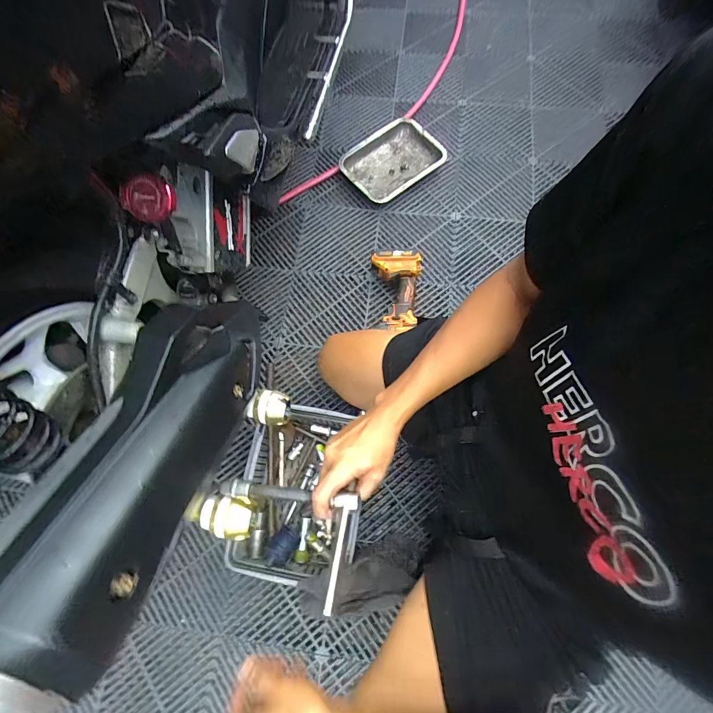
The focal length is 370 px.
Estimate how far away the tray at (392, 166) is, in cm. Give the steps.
Endpoints: (355, 187), (431, 134)
Physical size ≈ 25.3 cm
Apparent size = √((431 - 355)² + (187 - 134)²) = 93 px
Distance from the camera = focal length · physical size / apparent size = 370 · 25.3 / 93 = 100.7 cm
